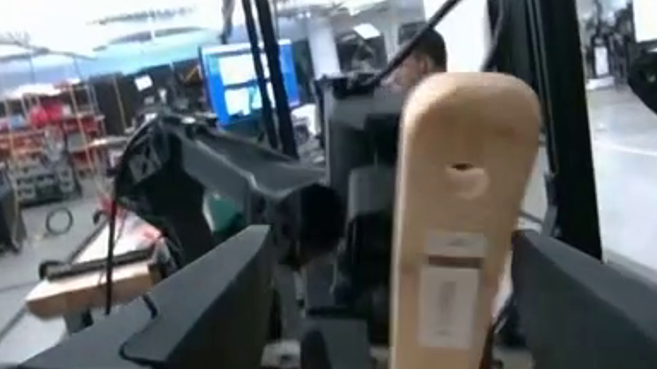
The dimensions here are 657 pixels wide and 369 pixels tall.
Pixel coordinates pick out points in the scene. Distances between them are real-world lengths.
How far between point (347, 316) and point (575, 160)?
1.290 feet

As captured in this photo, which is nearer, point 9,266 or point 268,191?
point 268,191

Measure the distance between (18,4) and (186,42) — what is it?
146.6 centimetres

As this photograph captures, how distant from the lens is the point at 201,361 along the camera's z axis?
6.7 cm

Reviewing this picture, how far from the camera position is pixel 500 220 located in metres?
0.13

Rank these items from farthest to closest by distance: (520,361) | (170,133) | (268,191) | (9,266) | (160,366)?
(9,266)
(170,133)
(268,191)
(520,361)
(160,366)

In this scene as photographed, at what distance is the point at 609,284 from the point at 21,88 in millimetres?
5755

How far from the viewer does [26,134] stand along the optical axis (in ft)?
16.83

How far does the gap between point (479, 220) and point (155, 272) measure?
5.014ft

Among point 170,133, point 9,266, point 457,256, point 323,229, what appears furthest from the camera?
point 9,266

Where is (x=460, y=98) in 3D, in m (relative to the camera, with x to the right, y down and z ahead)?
(0.029, -0.019, 0.119)

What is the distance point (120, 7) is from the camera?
4951mm

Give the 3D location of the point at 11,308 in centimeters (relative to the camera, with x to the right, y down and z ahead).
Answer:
(-215.4, 83.7, 386.1)

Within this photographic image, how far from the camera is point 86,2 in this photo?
4.91m

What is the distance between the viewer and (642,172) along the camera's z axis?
4.11m

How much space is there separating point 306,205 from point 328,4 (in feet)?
15.46

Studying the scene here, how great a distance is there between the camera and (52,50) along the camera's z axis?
16.358 feet

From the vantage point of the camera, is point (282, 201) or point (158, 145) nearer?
point (282, 201)

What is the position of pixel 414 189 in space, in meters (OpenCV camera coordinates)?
(0.020, 0.001, 0.129)

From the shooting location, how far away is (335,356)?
9.50 inches

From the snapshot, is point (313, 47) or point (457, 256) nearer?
point (457, 256)

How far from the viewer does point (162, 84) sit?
5063mm

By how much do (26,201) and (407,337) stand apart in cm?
577.3
